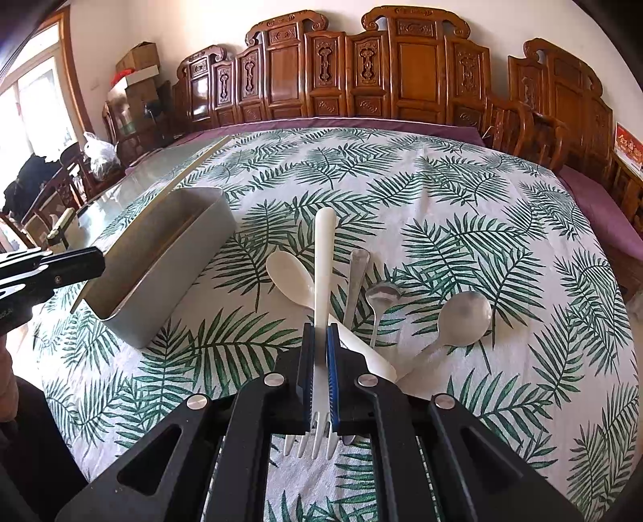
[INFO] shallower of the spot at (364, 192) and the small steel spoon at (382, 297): The small steel spoon at (382, 297)
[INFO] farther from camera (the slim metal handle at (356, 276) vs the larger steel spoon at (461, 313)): The slim metal handle
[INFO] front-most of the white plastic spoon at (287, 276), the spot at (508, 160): The white plastic spoon at (287, 276)
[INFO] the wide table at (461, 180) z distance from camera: 330 millimetres
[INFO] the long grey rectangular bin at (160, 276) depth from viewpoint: 202 millimetres
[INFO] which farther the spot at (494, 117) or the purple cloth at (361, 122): The purple cloth at (361, 122)
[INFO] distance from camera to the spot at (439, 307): 194 millimetres
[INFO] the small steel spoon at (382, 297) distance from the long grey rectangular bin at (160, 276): 207 millimetres
